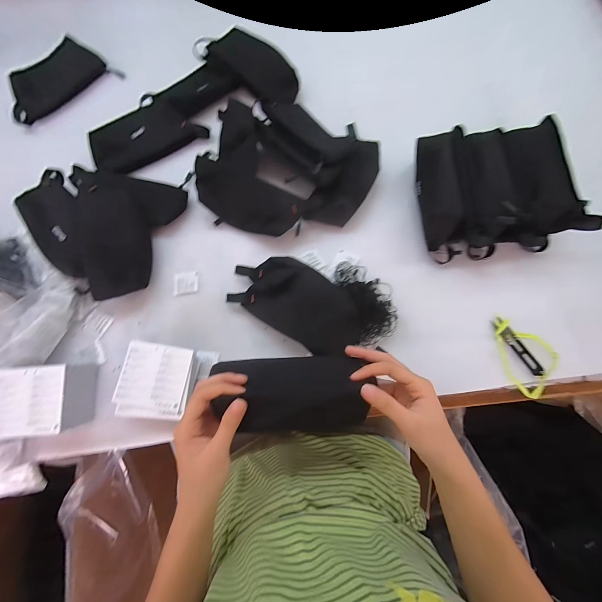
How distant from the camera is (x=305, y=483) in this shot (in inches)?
13.58

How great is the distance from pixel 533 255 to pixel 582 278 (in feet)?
0.275

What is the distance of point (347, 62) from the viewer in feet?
2.731

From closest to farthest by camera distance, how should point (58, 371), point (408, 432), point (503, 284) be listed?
1. point (408, 432)
2. point (58, 371)
3. point (503, 284)

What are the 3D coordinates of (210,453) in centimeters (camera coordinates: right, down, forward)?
(-8.9, 15.0, 26.5)

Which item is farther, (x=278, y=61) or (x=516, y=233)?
(x=278, y=61)

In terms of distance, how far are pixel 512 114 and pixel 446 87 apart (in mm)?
198

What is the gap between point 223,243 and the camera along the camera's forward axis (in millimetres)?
483

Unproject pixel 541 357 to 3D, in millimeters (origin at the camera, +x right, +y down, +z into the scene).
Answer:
(381, 90, 426)

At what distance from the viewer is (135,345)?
411mm

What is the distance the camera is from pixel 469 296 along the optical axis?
46.6cm

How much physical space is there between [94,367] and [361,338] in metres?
0.428

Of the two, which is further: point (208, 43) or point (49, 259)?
point (208, 43)

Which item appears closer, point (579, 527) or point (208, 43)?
point (208, 43)

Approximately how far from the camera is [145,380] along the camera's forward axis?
400 mm

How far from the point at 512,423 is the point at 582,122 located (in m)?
0.772

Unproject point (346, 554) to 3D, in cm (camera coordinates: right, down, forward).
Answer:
(4.3, 23.9, 25.3)

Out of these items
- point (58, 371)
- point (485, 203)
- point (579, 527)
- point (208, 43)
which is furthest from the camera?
point (579, 527)

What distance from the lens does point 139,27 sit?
57.3 cm

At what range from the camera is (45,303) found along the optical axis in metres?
0.434

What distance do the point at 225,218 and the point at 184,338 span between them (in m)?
0.224

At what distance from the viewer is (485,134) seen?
450mm

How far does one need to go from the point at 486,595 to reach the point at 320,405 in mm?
278
